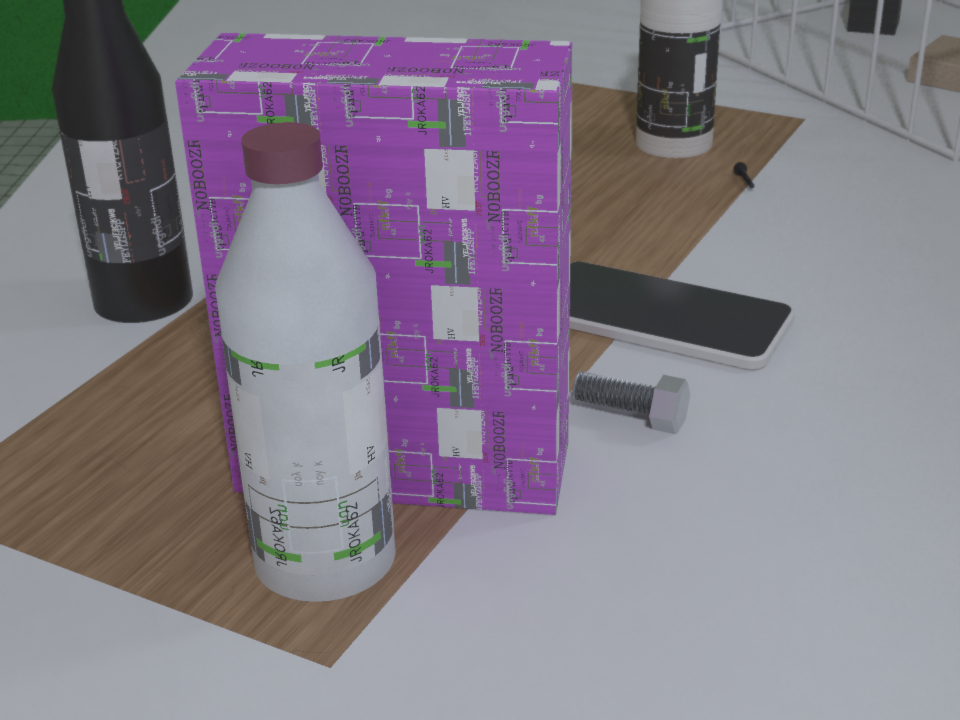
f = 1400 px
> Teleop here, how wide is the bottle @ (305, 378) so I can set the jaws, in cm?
Something like 6.3 cm.
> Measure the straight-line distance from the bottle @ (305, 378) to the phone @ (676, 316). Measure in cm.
My estimate is 31.1 cm.
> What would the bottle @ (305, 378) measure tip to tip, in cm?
My estimate is 20.9 cm.
